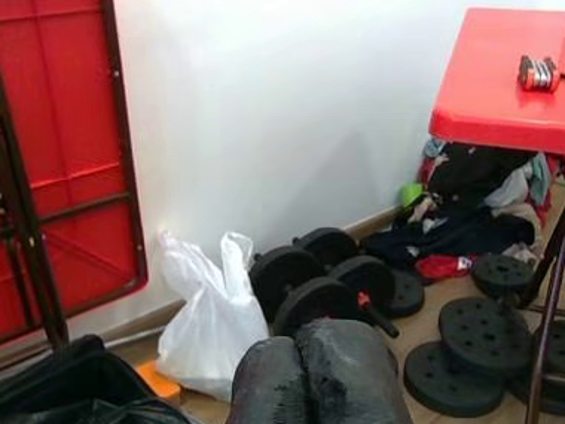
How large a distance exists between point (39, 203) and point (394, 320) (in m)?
0.89

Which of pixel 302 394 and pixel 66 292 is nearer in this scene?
pixel 302 394

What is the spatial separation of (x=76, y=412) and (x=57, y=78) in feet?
1.82

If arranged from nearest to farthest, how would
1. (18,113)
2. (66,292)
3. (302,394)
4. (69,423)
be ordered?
(302,394), (69,423), (18,113), (66,292)

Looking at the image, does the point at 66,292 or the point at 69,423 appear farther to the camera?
the point at 66,292

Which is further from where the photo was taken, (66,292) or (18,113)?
(66,292)

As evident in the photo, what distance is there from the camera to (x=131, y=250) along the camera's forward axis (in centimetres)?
124.0

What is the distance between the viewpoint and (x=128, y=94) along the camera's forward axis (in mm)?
1198

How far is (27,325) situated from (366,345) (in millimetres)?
1167

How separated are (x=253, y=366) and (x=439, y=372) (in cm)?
128.9

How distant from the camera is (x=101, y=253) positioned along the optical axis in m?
1.20

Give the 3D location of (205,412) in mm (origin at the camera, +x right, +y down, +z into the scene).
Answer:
(-157, 409, 1207)

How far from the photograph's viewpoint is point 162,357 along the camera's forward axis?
1.22 m

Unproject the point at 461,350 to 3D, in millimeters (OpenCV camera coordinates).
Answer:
(384, 298, 1296)

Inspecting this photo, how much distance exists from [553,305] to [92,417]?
86.4 centimetres

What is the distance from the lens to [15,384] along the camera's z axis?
0.86 meters

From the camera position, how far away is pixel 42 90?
102.4 cm

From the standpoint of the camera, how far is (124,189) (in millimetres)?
1182

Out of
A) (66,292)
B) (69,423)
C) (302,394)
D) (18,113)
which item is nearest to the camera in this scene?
(302,394)

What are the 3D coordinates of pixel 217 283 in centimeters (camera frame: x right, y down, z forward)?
(-13.4, 14.6, 123.2)

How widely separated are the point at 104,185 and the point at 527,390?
0.95m

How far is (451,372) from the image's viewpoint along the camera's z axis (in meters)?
1.28

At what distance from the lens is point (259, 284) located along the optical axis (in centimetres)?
138.9
